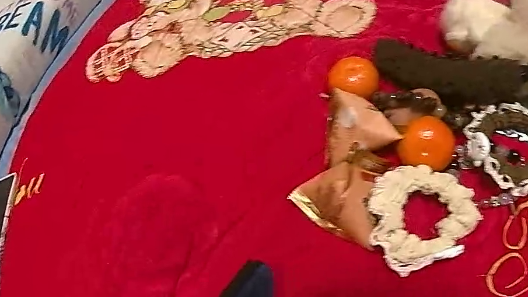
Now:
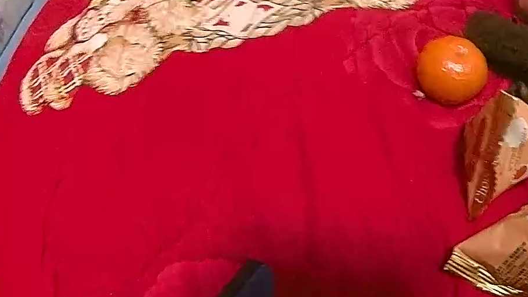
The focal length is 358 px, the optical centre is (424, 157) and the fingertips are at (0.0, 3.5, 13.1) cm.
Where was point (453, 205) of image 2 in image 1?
[315, 165]
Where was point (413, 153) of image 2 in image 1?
[303, 132]
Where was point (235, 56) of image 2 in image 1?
[225, 63]
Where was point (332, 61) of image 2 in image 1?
[280, 72]
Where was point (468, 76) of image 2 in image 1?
[354, 84]
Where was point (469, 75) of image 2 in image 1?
[356, 84]
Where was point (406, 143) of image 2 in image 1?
[302, 126]
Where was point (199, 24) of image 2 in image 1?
[210, 39]
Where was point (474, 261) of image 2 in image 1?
[307, 198]
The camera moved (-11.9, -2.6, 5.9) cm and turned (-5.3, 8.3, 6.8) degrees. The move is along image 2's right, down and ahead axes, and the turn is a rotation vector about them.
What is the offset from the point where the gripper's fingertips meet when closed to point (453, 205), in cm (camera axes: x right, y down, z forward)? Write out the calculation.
Same point in image 1: (315, 165)
Lens distortion: small
Without the rotation = (315, 165) rotated by (5.3, -8.3, -6.8) degrees = (255, 148)
Disparity in x = 255 - 453 = -198 px
Pixels from centre = 255 - 424 = -169 px
Depth = (focal length · move right - pixels from centre · move ahead) / disparity = (358 · (-11.9) - (-169) · 5.9) / (-198) = (-4260.2 - (-997.1)) / (-198) = -3263.1 / (-198) = 16.5 cm
Right of the camera = (x - centre x) · depth / focal length = (453 - 424) · 16.5 / 358 = 1.3 cm
Down from the camera = (y - centre y) · depth / focal length = (205 - 157) · 16.5 / 358 = 2.2 cm
Offset = (right, down, depth) - fingertips = (1.3, 2.2, 16.5) - (0.0, 3.5, 13.1) = (1.3, -1.3, 3.4) cm
Is that point where the fingertips would close? no
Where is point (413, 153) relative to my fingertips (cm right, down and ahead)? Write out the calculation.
Same point in image 1: (303, 132)
Lens distortion: small
Without the rotation = (303, 132) rotated by (5.3, -8.3, -6.8) degrees = (236, 115)
Disparity in x = 236 - 413 = -177 px
Pixels from centre = 236 - 424 = -188 px
Depth = (focal length · move right - pixels from centre · move ahead) / disparity = (358 · (-11.9) - (-188) · 5.9) / (-177) = (-4260.2 - (-1109.2)) / (-177) = -3151 / (-177) = 17.8 cm
Right of the camera = (x - centre x) · depth / focal length = (413 - 424) · 17.8 / 358 = -0.5 cm
Down from the camera = (y - centre y) · depth / focal length = (153 - 157) · 17.8 / 358 = -0.2 cm
Offset = (right, down, depth) - fingertips = (-0.5, -0.2, 17.8) - (0.0, 3.5, 13.1) = (-0.5, -3.7, 4.7) cm
Is that point where the fingertips would close? no
